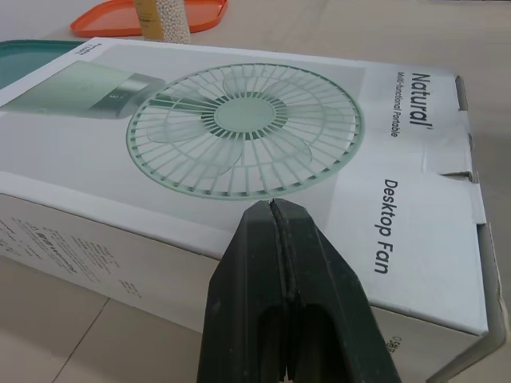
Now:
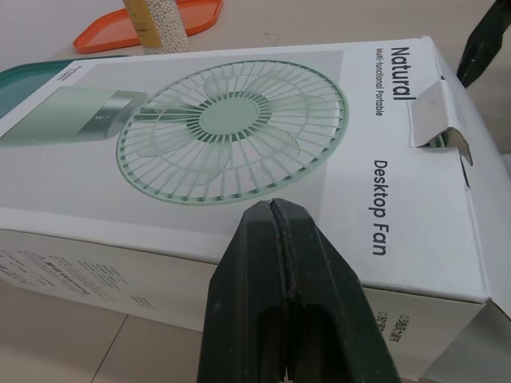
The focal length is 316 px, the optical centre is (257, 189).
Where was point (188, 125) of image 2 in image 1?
[202, 117]
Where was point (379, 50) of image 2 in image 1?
[400, 74]
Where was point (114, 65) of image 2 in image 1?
[131, 47]
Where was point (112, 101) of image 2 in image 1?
[128, 82]
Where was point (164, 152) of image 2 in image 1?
[176, 141]
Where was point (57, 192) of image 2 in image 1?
[61, 164]
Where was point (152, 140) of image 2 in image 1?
[165, 126]
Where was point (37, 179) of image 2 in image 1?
[41, 149]
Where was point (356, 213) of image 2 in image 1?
[364, 227]
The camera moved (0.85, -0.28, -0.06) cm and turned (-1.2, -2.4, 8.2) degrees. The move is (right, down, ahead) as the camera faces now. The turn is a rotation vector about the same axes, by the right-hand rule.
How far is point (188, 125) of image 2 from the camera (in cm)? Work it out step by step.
Match in image 1: (202, 117)
Lens distortion: small
Corrected for the turn = (202, 117) rotated by (1.2, 2.4, -8.2) degrees = (205, 118)
Parallax in x = 205 - 188 = 17 px
Pixels from centre = 205 - 257 = -52 px
Depth = (focal length * move right - pixels from centre * move ahead) / parallax = (316 * 0.85 - (-52) * (-0.06)) / 17 = (268.6 - 3.12) / 17 = 265.48 / 17 = 15.6 cm
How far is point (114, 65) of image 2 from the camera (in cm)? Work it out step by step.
Match in image 1: (131, 47)
Lens distortion: small
Corrected for the turn = (131, 47) rotated by (1.2, 2.4, -8.2) degrees = (126, 60)
Parallax in x = 126 - 114 = 12 px
Pixels from centre = 126 - 257 = -131 px
Depth = (focal length * move right - pixels from centre * move ahead) / parallax = (316 * 0.85 - (-131) * (-0.06)) / 12 = (268.6 - 7.86) / 12 = 260.74 / 12 = 21.7 cm
